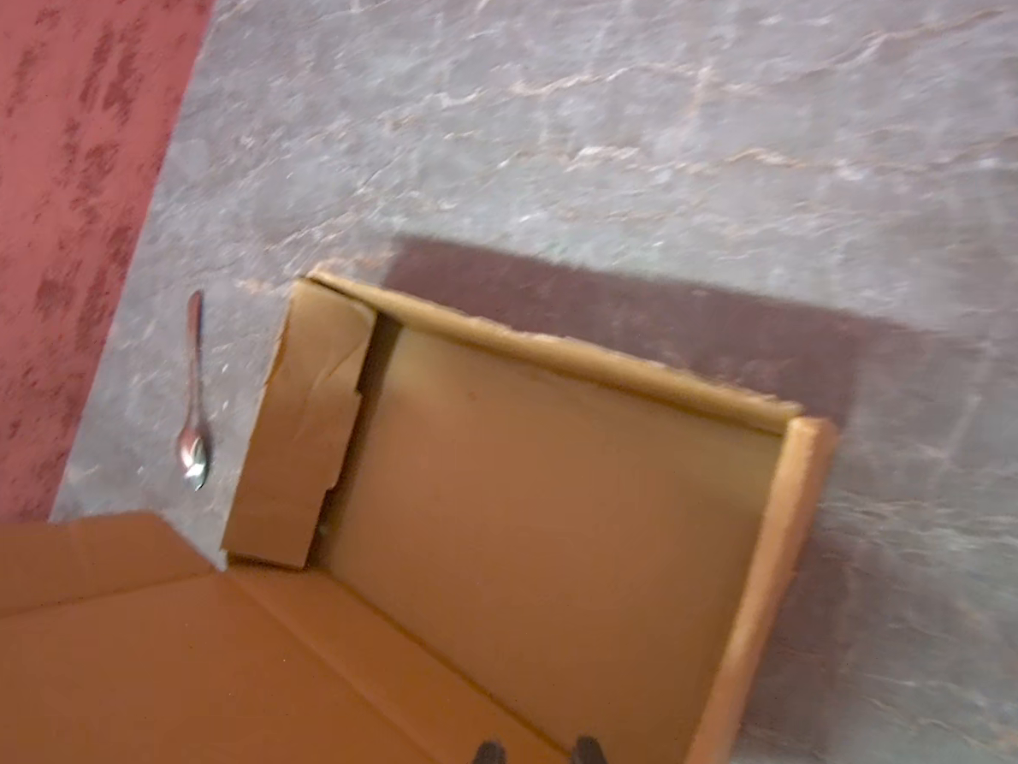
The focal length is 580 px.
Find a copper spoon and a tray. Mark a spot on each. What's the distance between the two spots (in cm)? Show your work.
Copper spoon: at (193, 402), depth: about 48.0 cm
Tray: at (541, 526), depth: about 28.1 cm
Gap across the image: about 29.4 cm
Depth gap = 48.0 - 28.1 = 19.9 cm
Total distance = sqrt(gap across the image^2 + depth gap^2) = sqrt(29.4^2 + 19.9^2) = 35.5 cm
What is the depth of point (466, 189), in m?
0.340
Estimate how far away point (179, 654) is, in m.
0.250
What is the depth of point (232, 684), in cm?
24.1
